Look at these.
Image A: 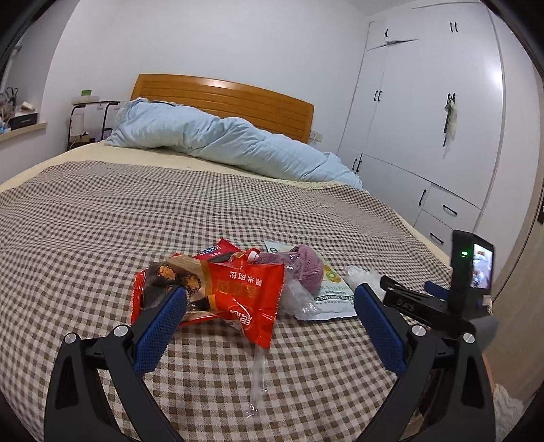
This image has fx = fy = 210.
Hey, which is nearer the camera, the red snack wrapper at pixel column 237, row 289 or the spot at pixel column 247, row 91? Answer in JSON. {"result": "red snack wrapper at pixel column 237, row 289"}
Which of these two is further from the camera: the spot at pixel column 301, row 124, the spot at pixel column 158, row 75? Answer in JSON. {"result": "spot at pixel column 301, row 124"}
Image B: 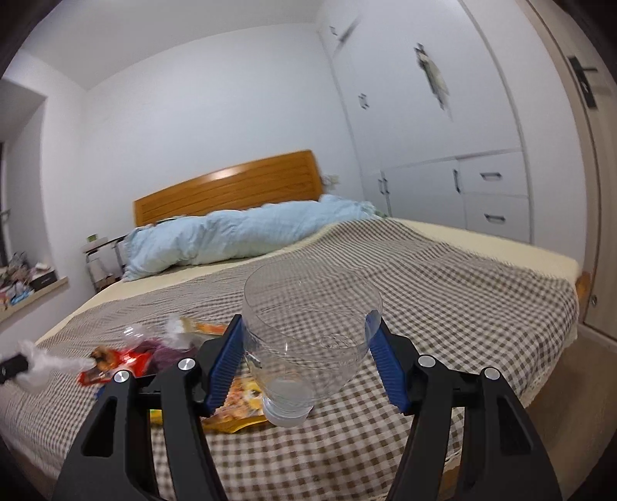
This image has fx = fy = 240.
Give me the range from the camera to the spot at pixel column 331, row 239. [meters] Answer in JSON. {"result_m": 0.90}
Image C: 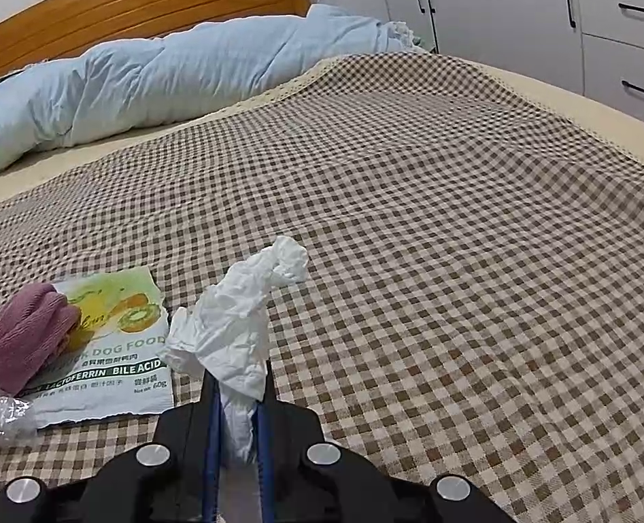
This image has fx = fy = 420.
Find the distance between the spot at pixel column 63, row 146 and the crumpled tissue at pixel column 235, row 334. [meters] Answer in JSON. {"result_m": 1.12}
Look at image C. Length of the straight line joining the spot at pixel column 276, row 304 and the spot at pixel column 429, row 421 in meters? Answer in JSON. {"result_m": 0.14}
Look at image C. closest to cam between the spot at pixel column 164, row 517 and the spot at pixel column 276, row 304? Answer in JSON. {"result": "spot at pixel column 164, row 517"}
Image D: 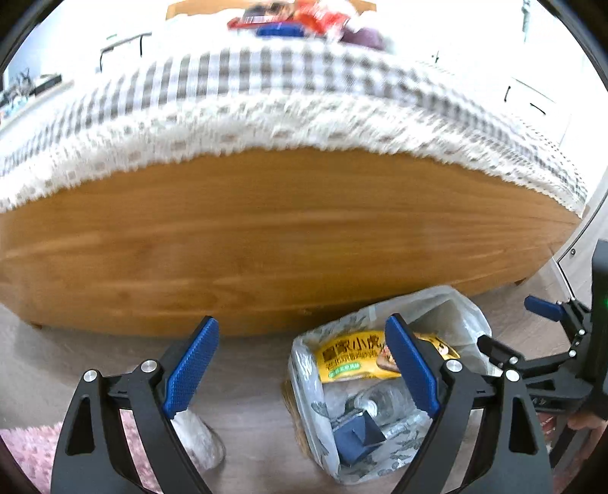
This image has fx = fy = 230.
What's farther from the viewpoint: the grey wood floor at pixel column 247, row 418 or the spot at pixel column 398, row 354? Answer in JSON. {"result": "grey wood floor at pixel column 247, row 418"}
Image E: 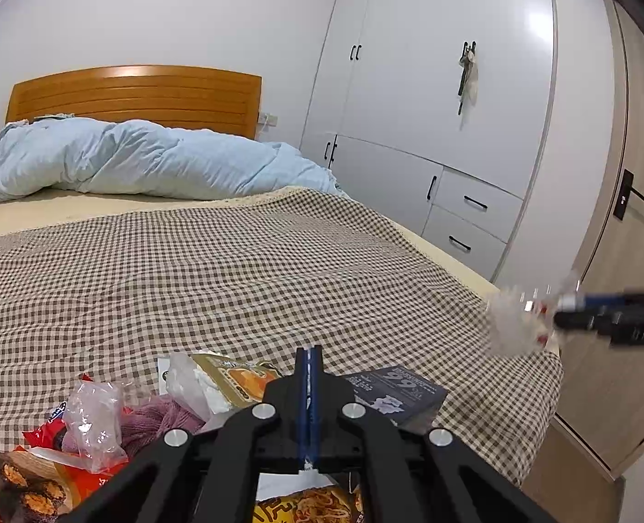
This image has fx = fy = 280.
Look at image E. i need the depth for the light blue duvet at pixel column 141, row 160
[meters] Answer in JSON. {"result_m": 0.62}
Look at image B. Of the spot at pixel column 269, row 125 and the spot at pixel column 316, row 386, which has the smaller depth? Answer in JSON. {"result": "spot at pixel column 316, row 386"}
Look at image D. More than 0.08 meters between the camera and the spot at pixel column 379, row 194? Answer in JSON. {"result": true}
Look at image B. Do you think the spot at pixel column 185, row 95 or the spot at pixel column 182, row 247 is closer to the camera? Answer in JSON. {"result": "spot at pixel column 182, row 247"}
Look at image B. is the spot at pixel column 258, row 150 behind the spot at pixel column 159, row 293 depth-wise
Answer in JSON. {"result": true}
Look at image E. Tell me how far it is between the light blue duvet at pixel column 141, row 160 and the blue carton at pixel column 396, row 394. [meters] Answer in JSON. {"result_m": 0.80}
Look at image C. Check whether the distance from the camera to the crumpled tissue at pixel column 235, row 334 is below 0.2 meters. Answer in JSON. {"result": true}
